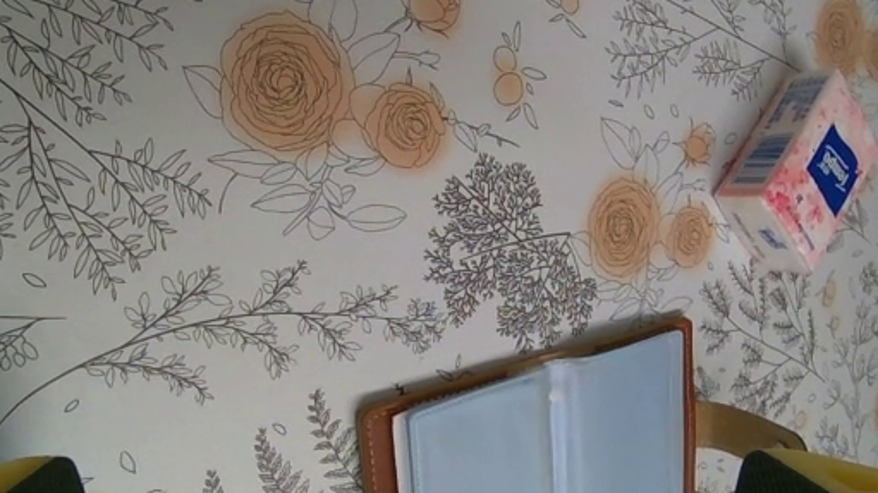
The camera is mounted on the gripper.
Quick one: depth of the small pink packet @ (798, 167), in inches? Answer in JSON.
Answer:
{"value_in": 10.8}
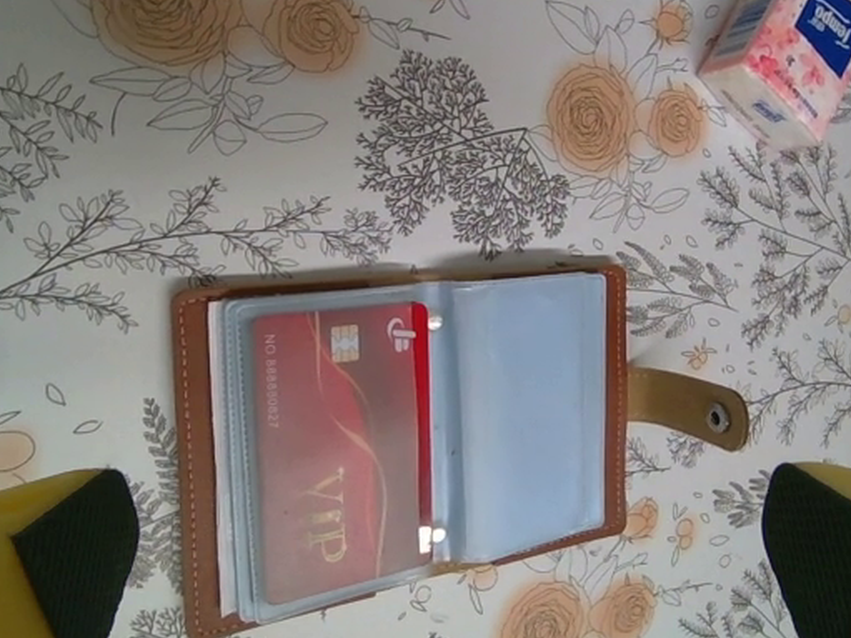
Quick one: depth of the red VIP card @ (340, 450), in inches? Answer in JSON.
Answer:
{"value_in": 7.6}
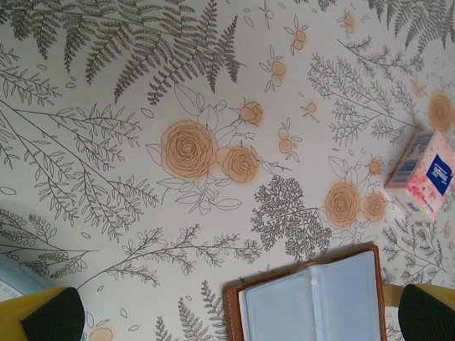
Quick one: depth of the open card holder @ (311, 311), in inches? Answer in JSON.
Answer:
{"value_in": 10.1}
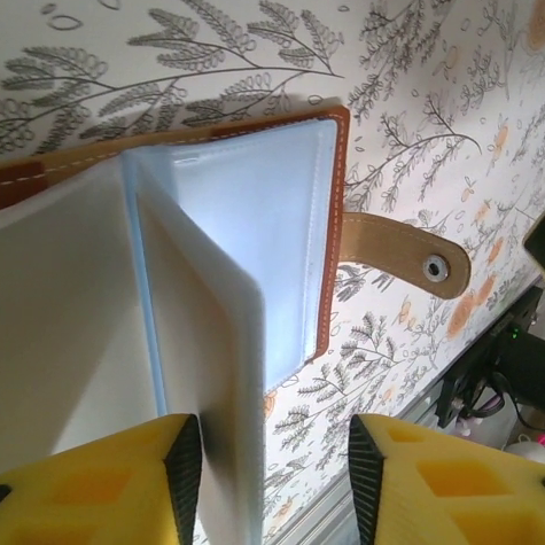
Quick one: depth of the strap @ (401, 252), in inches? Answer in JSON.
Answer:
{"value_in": 6.4}
